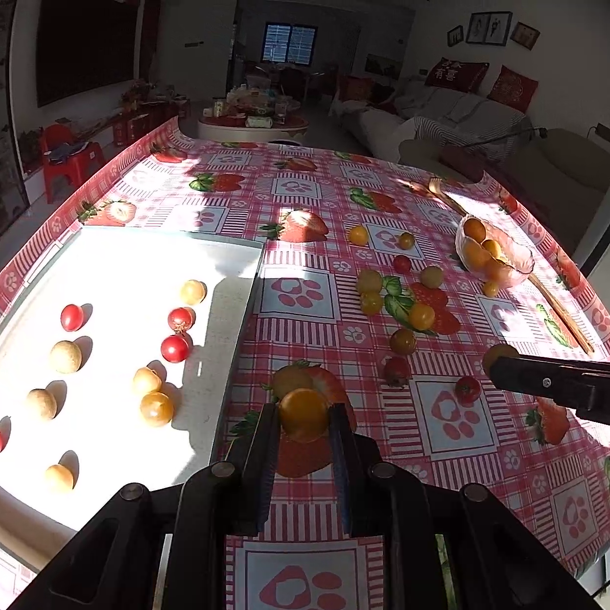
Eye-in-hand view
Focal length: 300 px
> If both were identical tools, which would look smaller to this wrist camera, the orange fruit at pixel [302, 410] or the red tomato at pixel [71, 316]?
the red tomato
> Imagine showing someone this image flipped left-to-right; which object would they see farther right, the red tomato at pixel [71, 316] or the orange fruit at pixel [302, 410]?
the red tomato
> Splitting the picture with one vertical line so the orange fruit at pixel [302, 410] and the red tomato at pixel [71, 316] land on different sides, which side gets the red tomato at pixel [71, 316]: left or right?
left
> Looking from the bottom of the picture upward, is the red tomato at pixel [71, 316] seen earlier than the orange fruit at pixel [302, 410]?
no
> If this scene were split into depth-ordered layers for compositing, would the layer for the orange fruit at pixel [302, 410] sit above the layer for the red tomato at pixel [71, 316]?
yes
